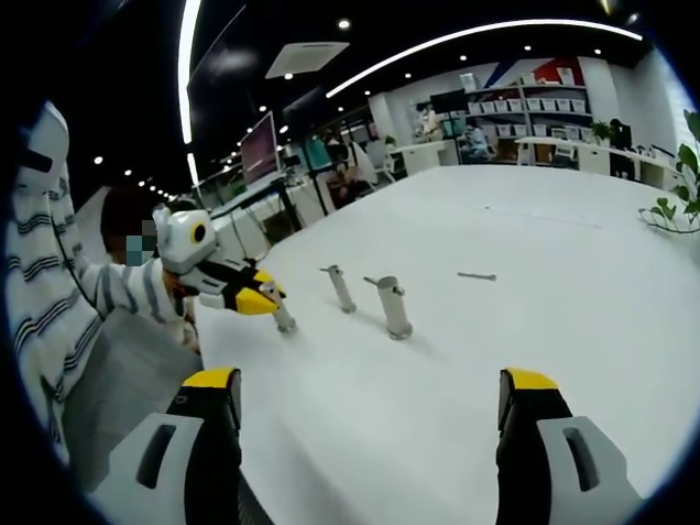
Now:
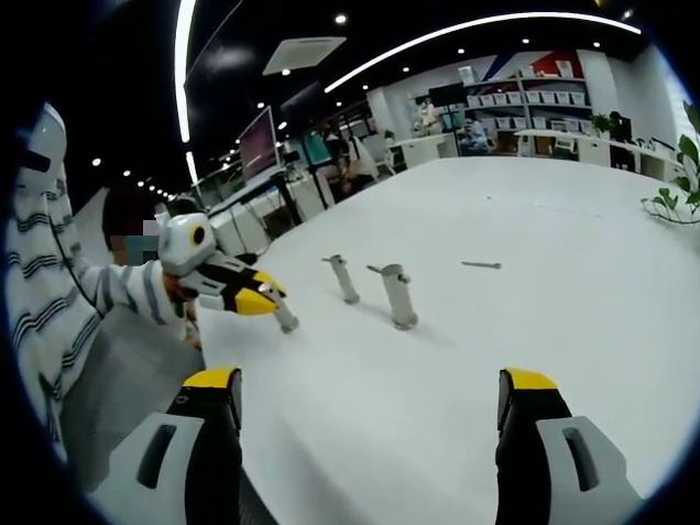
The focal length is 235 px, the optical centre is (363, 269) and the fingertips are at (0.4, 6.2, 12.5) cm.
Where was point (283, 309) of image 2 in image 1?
[282, 310]
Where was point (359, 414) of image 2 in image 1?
[355, 419]
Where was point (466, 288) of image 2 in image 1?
[461, 299]
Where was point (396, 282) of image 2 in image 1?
[391, 294]
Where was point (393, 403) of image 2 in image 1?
[388, 410]
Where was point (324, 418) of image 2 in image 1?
[321, 422]
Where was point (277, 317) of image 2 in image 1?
[276, 318]
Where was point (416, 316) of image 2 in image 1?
[411, 326]
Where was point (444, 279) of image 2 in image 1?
[439, 289]
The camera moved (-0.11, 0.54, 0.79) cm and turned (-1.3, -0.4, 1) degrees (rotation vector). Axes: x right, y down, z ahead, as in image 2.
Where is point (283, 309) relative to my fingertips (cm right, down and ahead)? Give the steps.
Match in image 1: (282, 310)
Lens distortion: small
With the camera's turn undone = (282, 310) rotated by (1.3, 0.4, -1) degrees = (285, 306)
Disparity in y = 306 - 309 = -3 px, too small to triangulate
Depth by eye ≈ 26.2 cm
Right of the camera ≈ -9.4 cm
Down from the camera ≈ 4.7 cm
Offset = (right, down, depth) - fingertips = (-9.4, 4.7, 26.2) - (0.4, 6.2, 12.5) = (-9.8, -1.5, 13.7) cm
If I closed now, would that point be between the fingertips? no
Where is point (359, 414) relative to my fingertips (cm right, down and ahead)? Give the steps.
Match in image 1: (355, 419)
Lens distortion: too large to triangulate
Depth by eye ≈ 15.9 cm
Right of the camera ≈ -0.3 cm
Down from the camera ≈ 11.3 cm
Offset = (right, down, depth) - fingertips = (-0.3, 11.3, 15.9) - (0.4, 6.2, 12.5) = (-0.7, 5.1, 3.4) cm
If I closed now, would that point be between the fingertips? no
